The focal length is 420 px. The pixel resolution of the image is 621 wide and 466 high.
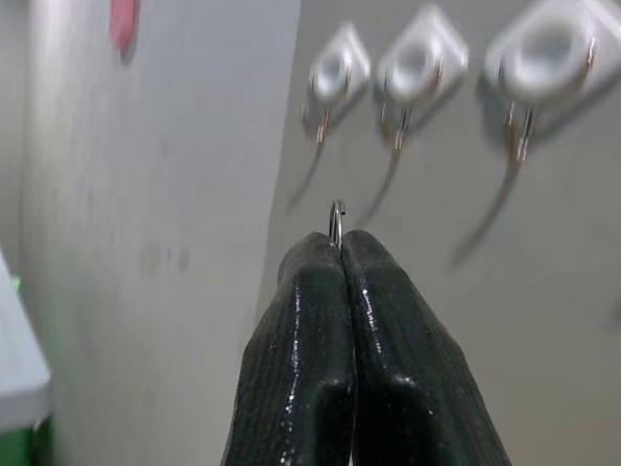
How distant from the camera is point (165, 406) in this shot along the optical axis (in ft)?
1.551

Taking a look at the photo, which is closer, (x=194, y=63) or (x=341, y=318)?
(x=341, y=318)

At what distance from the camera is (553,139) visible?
162 mm

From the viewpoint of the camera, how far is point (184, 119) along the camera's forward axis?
44.1cm

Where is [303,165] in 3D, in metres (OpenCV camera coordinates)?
(-0.006, -0.045, 0.282)

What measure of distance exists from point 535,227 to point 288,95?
19.1 cm

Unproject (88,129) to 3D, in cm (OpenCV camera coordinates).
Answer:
(-43.0, -19.9, 80.2)

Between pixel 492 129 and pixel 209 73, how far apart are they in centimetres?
29.7

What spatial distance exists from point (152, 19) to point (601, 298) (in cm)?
55.9

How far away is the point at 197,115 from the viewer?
416 mm

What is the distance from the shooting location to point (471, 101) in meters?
0.188

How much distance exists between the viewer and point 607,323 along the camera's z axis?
0.487 feet

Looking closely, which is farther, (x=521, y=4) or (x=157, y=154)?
(x=157, y=154)

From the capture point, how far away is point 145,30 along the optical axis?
1.795ft

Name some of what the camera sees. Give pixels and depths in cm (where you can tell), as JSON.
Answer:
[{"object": "key ring", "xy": [335, 215]}, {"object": "hooks", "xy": [414, 62], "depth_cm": 20.2}]

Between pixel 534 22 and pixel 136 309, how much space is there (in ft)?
1.766

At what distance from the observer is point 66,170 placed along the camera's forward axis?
3.109ft

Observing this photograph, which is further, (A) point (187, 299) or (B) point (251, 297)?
(A) point (187, 299)
